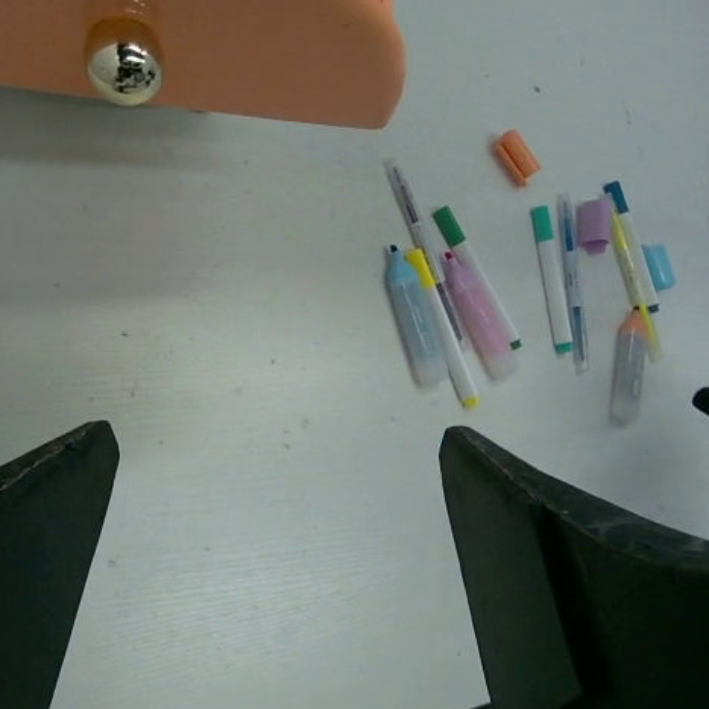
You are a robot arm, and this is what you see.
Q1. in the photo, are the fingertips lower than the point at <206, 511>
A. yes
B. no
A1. B

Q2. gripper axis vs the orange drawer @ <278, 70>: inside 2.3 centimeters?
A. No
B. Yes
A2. A

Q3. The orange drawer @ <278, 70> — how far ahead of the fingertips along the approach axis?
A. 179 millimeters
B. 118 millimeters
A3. B

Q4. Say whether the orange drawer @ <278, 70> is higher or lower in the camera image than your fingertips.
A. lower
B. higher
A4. B

